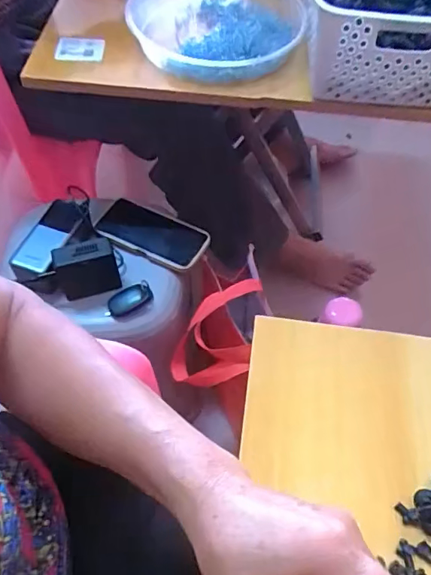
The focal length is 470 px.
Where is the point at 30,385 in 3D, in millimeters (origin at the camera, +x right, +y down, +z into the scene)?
(-115, 63, 299)

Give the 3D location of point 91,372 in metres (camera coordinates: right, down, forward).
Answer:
(-0.076, 0.054, 0.295)

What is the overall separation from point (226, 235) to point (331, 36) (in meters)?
0.548

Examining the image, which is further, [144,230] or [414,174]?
[414,174]

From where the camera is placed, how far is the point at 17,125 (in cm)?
81.5

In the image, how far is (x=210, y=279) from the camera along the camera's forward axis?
676mm

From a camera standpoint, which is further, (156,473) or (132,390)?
(132,390)

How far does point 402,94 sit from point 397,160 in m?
0.724

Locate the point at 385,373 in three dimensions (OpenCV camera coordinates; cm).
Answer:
(14.0, 7.2, 37.3)

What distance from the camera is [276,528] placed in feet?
0.702

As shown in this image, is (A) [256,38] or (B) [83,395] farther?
(A) [256,38]

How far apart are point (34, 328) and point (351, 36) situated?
43.5 cm

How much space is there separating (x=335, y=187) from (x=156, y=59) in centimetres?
74.1

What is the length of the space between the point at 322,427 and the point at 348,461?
0.032m

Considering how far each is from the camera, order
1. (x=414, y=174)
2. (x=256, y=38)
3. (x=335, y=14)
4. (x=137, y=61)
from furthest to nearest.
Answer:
(x=414, y=174), (x=137, y=61), (x=256, y=38), (x=335, y=14)

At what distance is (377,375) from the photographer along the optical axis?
371 mm

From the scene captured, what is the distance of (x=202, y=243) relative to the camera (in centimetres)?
70.1

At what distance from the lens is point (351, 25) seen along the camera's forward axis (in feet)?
1.609

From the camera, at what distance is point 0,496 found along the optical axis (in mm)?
237

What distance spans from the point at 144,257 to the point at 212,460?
472 mm

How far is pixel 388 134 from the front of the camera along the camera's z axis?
1291mm

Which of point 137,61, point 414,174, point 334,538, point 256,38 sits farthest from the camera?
point 414,174

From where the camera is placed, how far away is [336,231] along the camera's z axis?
1.262 metres
